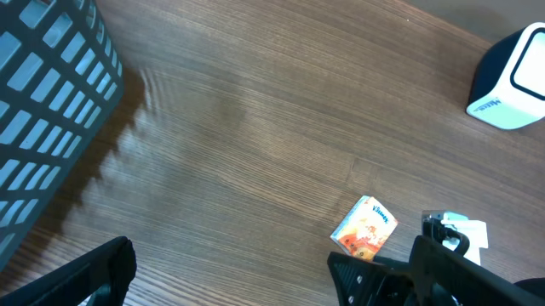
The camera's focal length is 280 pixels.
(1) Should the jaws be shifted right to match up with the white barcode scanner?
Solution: Yes
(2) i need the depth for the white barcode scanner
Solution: 370 mm
